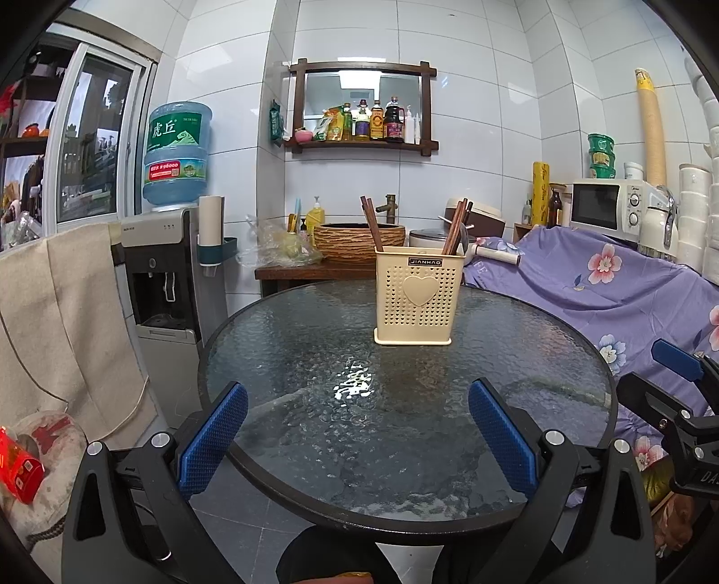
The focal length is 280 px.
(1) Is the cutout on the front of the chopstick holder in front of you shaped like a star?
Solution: No, the cutout is shaped like a heart.
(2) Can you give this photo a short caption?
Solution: Round glass table in a tiled kitchen
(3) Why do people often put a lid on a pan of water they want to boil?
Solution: A lid traps heat and steam, so the water boils sooner.
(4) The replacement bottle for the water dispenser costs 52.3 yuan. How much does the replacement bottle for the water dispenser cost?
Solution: 52.3 yuan
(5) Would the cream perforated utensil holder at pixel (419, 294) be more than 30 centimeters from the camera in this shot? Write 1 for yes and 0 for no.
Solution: 1
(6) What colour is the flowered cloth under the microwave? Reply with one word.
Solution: Purple
